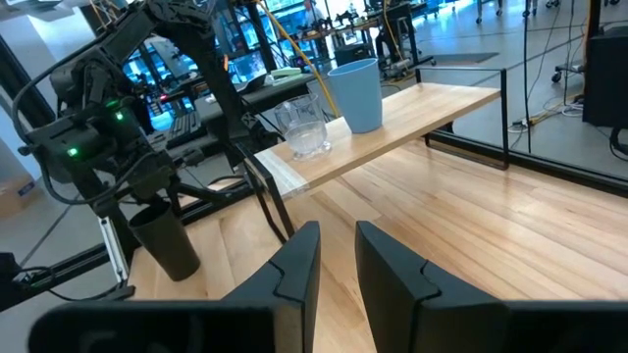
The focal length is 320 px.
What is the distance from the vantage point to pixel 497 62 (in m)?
3.21

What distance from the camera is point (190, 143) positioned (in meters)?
1.13

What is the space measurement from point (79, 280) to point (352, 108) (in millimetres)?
692

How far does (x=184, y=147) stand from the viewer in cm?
112.1

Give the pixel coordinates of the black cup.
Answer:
(164, 240)

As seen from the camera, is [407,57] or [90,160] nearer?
[90,160]

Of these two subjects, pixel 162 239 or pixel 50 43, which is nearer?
pixel 162 239

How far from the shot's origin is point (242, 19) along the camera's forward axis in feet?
4.82

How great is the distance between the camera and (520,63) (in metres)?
3.05

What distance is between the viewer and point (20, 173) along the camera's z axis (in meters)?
4.05

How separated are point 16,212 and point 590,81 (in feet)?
18.15

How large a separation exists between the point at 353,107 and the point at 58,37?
5.09 m

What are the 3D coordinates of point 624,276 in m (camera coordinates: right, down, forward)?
(0.337, 0.105, 0.340)

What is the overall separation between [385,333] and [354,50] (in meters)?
4.33

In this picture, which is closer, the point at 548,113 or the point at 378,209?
the point at 378,209

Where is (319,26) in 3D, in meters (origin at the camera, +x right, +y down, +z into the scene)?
(0.096, -1.919, 4.020)

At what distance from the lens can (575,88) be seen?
2.45m

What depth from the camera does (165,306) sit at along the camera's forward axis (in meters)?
0.03
